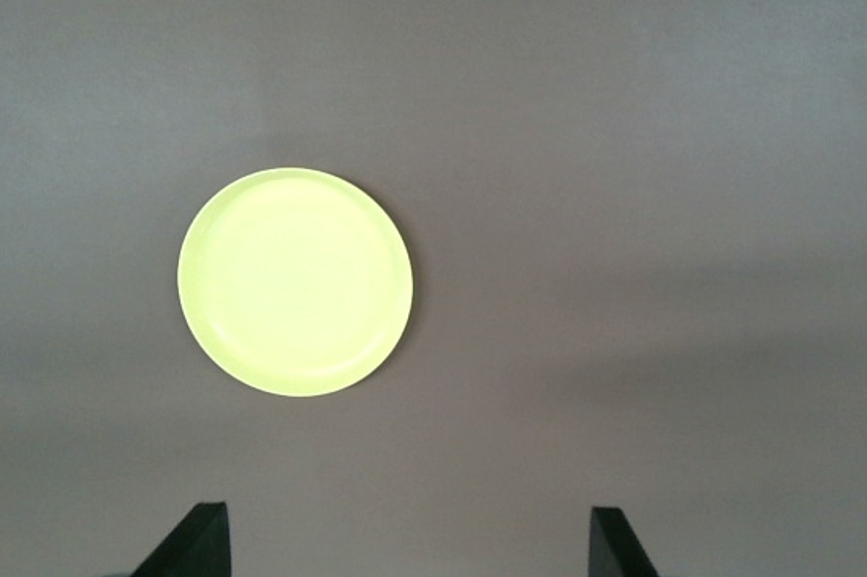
> What is the Euclidean distance from the gripper fingertips to the yellow plate at (296,280)? In centimeters, please. No need to be exact.
36
